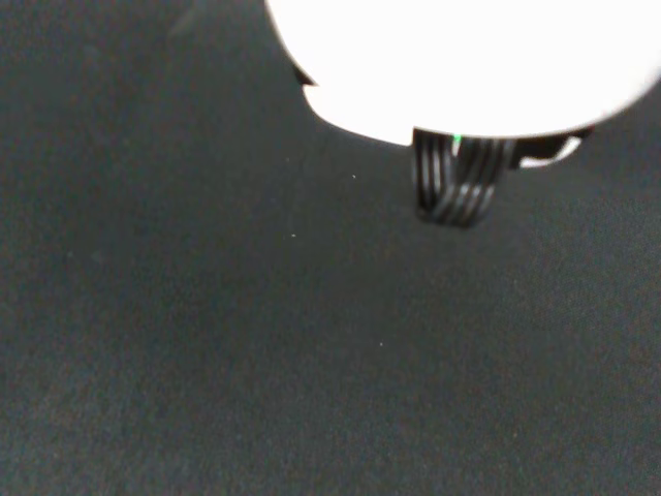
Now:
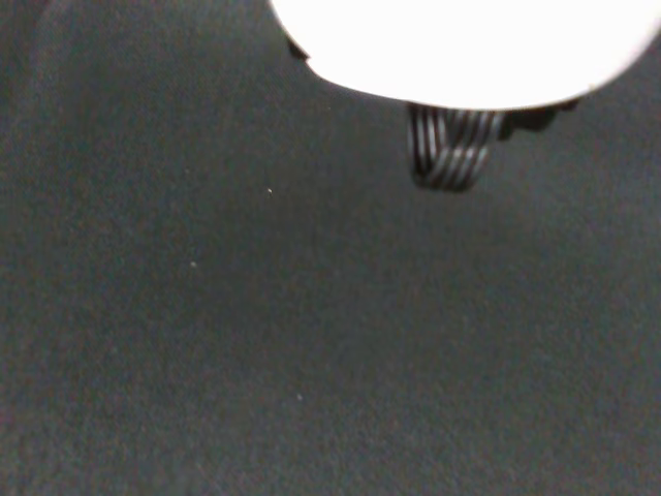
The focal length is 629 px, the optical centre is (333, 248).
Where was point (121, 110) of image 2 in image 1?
[232, 111]
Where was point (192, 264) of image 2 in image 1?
[292, 235]
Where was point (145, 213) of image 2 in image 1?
[253, 194]
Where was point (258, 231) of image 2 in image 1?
[345, 208]
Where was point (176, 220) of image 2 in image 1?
[278, 199]
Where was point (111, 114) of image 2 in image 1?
[224, 115]
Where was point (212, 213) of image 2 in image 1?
[307, 193]
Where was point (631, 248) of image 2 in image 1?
out of view
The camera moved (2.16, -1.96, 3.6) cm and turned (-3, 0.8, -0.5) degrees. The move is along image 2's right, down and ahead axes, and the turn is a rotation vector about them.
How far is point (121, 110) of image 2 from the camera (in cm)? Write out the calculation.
Match in image 1: (232, 111)
Lens distortion: small
With the camera's turn undone = (232, 111) rotated by (3, -0.8, 0.5) degrees = (223, 75)
Shift in x = 223 - 121 = 102 px
Pixels from centre = 223 - 333 = -110 px
Depth = (focal length · move right - pixels from centre · move ahead) / shift = (629 · 2.16 - (-110) · 3.6) / 102 = (1358.64 - (-396)) / 102 = 1754.64 / 102 = 17.2 cm
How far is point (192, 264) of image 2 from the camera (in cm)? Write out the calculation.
Match in image 1: (292, 235)
Lens distortion: small
With the camera's turn undone = (292, 235) rotated by (3, -0.8, 0.5) degrees = (283, 202)
Shift in x = 283 - 192 = 91 px
Pixels from centre = 283 - 333 = -50 px
Depth = (focal length · move right - pixels from centre · move ahead) / shift = (629 · 2.16 - (-50) · 3.6) / 91 = (1358.64 - (-180)) / 91 = 1538.64 / 91 = 16.9 cm
